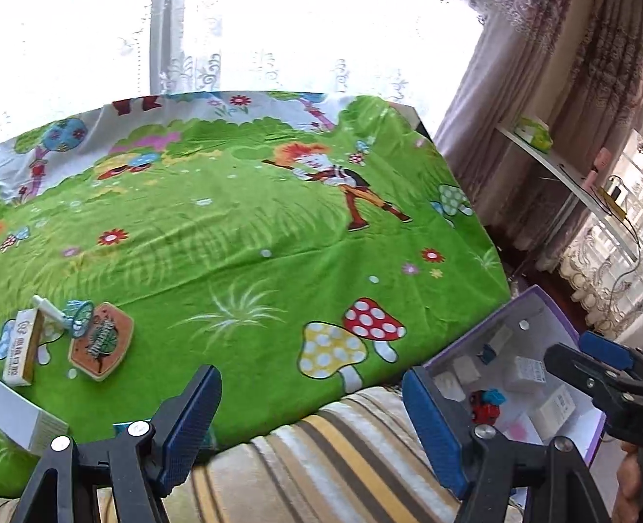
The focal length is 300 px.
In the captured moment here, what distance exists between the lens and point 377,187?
478mm

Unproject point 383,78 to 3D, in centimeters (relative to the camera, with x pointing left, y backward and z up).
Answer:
(-18.8, -77.2, 55.4)

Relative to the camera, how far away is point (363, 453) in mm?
149

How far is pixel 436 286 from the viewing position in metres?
0.340

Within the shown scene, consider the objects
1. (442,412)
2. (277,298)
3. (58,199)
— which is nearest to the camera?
(442,412)

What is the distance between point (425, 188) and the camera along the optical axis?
18.11 inches

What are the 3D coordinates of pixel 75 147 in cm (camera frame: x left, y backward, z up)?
(46.5, -40.3, 23.5)

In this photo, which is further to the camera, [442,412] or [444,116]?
[444,116]

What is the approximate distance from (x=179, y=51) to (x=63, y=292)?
1.860ft

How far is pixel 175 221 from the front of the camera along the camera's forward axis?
1.082 ft

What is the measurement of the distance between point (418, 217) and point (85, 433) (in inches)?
18.87

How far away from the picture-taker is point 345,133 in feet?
1.846

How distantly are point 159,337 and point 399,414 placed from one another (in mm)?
205

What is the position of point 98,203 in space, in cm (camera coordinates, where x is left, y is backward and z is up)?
(31.0, -33.1, 9.0)

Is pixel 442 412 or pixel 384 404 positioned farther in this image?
pixel 384 404

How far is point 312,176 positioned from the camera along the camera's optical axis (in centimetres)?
46.1

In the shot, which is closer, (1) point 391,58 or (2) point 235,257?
(2) point 235,257

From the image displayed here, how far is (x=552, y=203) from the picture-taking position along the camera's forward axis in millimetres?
1237

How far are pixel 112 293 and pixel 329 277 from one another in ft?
0.741

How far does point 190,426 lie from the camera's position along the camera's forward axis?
0.075m

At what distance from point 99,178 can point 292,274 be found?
0.365 m

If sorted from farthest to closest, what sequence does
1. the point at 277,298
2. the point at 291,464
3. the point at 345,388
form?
the point at 277,298 > the point at 345,388 > the point at 291,464

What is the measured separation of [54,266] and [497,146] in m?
1.343
